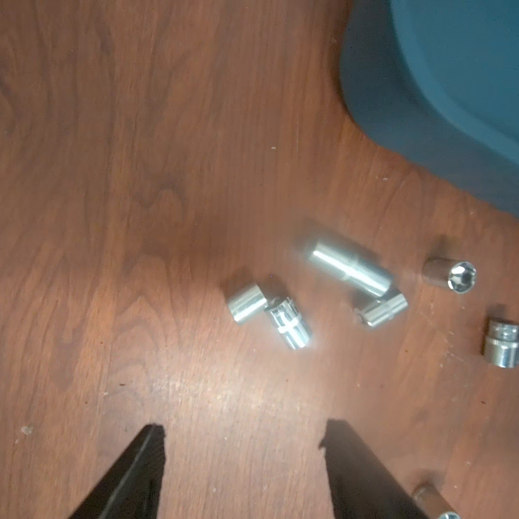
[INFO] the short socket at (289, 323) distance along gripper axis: 6 cm.
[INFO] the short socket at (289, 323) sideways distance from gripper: 2 cm right.
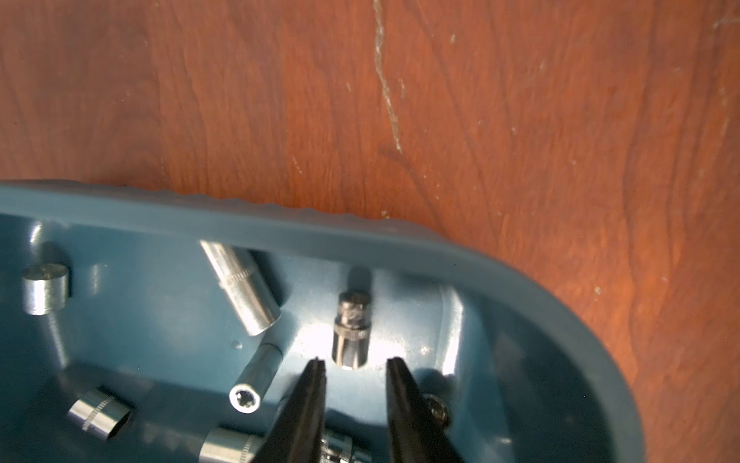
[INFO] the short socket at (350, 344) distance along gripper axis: 2 cm.
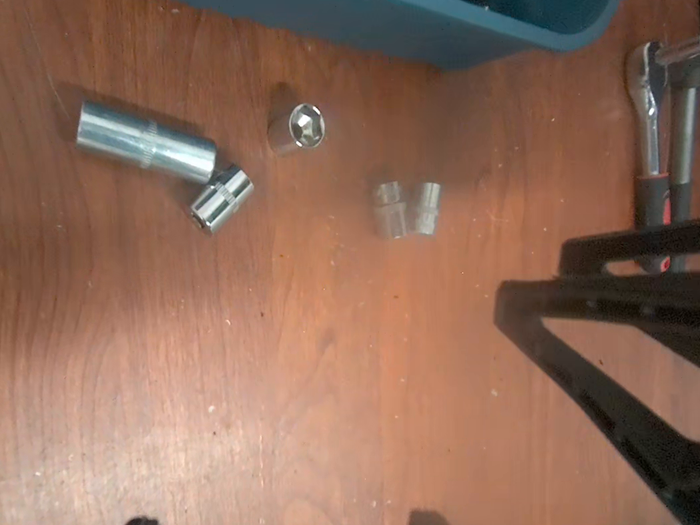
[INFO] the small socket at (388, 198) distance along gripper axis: 14 cm.
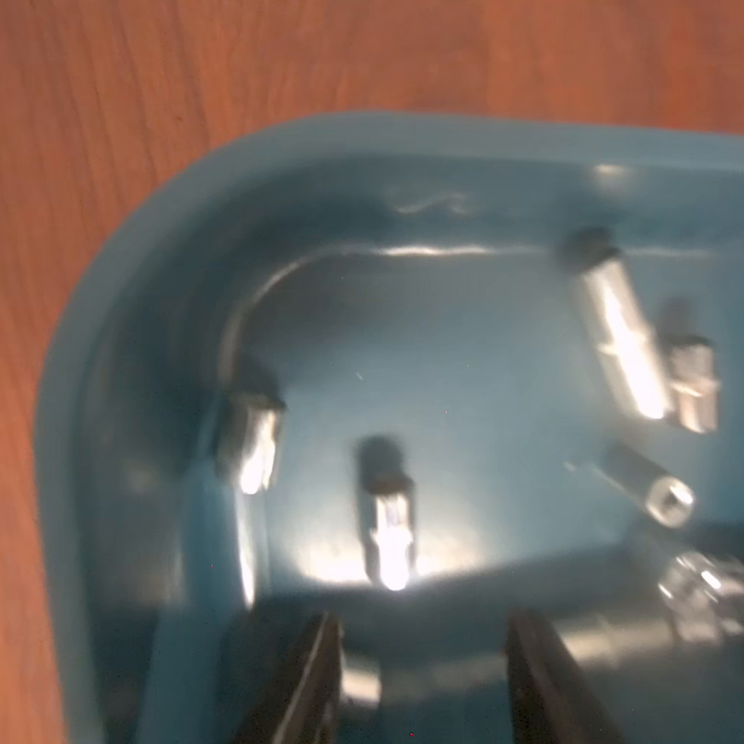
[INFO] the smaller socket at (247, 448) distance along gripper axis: 4 cm.
